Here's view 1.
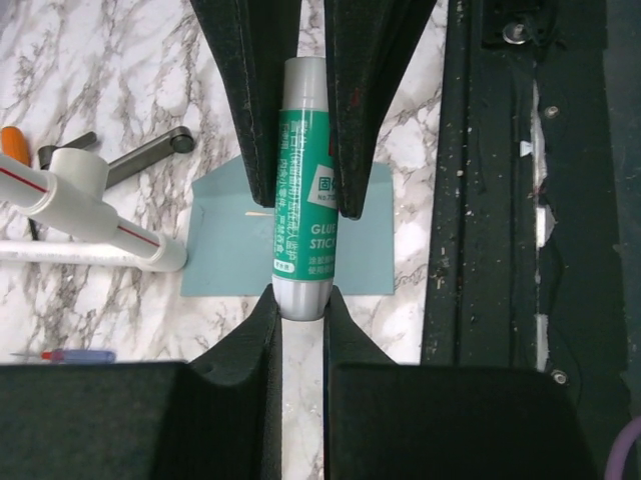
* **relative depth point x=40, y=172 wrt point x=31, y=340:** -7.2 inches
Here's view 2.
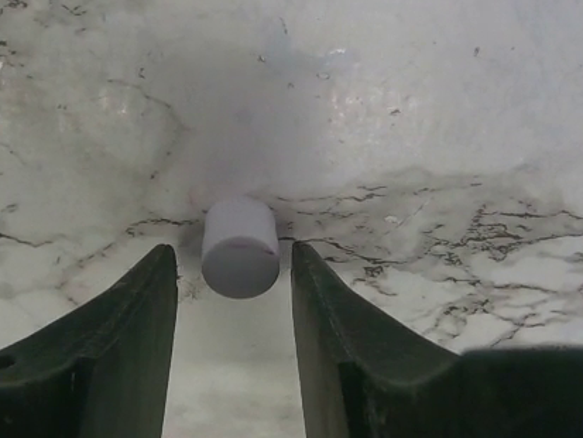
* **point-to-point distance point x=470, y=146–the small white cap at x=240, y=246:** 2.6 inches
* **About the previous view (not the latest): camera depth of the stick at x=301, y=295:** 4.5 inches
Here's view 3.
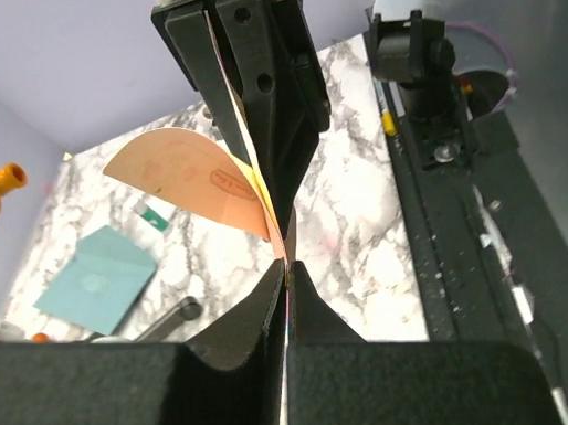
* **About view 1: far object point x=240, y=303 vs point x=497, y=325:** Point x=240, y=303
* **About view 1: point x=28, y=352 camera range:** 17.1 inches
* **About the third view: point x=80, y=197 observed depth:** 34.6 inches
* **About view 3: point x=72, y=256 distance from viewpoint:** 30.4 inches
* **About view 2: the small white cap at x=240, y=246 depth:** 5.3 inches
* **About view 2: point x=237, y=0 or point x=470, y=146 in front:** Point x=237, y=0
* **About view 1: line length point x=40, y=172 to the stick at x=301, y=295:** 9.3 inches
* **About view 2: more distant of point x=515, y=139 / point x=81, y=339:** Point x=515, y=139
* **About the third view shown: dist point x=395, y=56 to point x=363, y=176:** 6.3 inches
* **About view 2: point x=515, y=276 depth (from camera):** 6.8 inches
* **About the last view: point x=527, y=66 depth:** 21.4 inches
